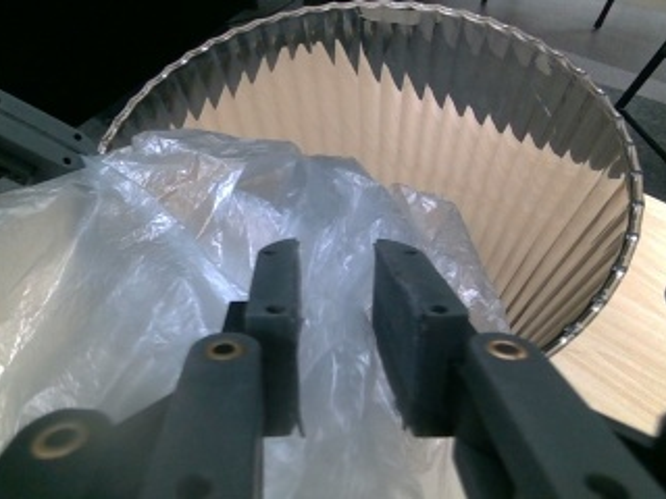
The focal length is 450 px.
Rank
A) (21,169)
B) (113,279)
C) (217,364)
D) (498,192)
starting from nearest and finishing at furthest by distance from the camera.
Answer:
1. (217,364)
2. (113,279)
3. (21,169)
4. (498,192)

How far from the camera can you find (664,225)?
1.446 ft

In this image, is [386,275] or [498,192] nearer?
[386,275]

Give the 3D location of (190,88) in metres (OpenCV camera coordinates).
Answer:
(-0.073, -0.083, 0.227)

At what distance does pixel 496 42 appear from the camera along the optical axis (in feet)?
0.691

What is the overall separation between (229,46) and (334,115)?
6.7cm

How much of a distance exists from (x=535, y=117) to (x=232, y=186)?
14.0 centimetres

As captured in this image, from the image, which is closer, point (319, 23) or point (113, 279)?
point (113, 279)

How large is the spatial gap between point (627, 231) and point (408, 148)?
13.3 centimetres

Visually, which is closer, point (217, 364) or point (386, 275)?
point (217, 364)

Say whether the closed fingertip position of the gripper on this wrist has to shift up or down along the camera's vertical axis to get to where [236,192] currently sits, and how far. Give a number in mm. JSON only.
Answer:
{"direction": "up", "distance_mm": 27}

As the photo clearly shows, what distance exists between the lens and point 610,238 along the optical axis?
162 mm

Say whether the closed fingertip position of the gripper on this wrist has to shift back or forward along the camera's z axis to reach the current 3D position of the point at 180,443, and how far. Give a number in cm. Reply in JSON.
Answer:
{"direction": "back", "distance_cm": 6.1}

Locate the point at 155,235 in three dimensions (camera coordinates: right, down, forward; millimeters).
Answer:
(-55, -4, 136)

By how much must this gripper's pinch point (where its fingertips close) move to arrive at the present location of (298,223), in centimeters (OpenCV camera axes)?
(-1.2, -1.6, 4.7)

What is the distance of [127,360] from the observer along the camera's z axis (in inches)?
4.12

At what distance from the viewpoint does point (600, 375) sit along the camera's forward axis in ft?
1.214

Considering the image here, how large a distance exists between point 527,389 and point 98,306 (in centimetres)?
10.2

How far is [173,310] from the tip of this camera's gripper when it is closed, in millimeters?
42

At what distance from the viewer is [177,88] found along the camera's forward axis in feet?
0.728

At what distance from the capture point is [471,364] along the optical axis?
72mm

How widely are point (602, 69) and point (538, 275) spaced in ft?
5.529

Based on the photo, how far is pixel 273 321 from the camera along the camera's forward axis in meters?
0.077

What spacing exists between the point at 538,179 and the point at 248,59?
157 millimetres

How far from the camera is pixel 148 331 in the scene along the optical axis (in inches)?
4.34

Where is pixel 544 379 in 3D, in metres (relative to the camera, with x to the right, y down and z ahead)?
(0.030, 0.018, 0.066)

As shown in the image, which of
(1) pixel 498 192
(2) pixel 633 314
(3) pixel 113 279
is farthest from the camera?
(2) pixel 633 314
